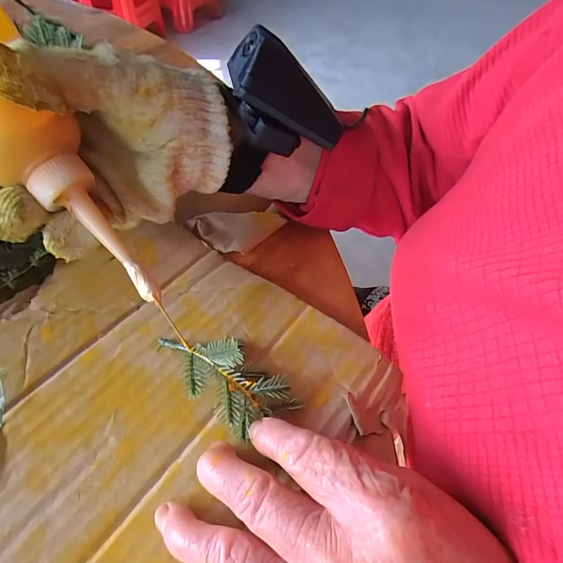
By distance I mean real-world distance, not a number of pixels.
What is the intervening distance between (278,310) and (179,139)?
0.362 feet

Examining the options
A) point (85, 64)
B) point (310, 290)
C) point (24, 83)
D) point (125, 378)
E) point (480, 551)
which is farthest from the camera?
point (310, 290)

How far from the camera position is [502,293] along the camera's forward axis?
17.2cm

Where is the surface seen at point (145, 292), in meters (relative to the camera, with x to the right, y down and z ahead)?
(-0.070, 0.006, 0.192)

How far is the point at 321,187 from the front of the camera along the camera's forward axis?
10.49 inches

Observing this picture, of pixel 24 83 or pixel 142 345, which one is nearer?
pixel 24 83

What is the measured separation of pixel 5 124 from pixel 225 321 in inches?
5.46

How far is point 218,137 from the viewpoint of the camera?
0.220 metres

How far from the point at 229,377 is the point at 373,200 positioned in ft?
0.570

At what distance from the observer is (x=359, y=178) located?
27.6cm

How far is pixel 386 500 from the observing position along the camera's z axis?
120 millimetres

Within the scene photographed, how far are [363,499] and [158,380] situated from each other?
4.68 inches

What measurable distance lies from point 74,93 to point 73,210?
0.052m

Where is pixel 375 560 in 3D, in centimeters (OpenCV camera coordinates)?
(2.8, 8.4, 11.2)

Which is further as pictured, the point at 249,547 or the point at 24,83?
the point at 24,83

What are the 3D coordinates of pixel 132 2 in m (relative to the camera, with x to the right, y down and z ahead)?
(-0.791, -1.466, 2.074)

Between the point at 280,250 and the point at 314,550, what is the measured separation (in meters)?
0.188

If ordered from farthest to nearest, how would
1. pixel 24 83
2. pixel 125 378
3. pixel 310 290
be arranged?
pixel 310 290, pixel 125 378, pixel 24 83

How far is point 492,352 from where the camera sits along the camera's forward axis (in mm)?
177

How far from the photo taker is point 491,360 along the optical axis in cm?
17.6

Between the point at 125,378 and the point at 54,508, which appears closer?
the point at 54,508

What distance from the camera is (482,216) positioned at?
0.675 feet

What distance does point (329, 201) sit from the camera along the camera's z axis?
10.65 inches
